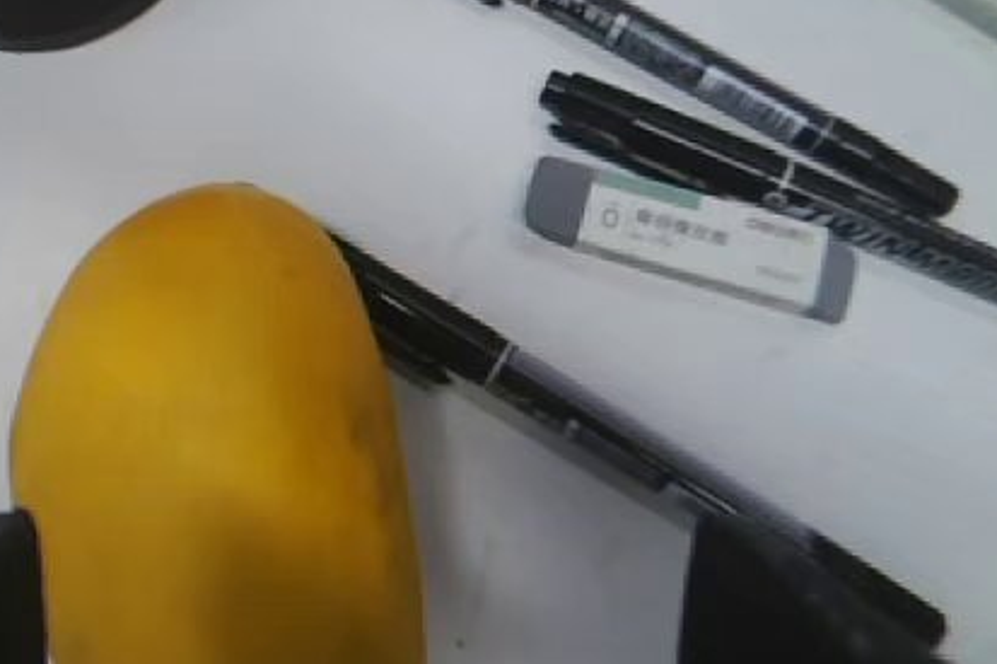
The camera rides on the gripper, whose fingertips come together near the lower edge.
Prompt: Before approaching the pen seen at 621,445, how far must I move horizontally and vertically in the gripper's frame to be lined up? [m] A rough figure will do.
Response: right 0.05 and down 0.03

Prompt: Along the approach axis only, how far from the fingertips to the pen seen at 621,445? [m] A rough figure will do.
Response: 0.10

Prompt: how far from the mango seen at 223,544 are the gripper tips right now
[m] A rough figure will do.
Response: 0.04

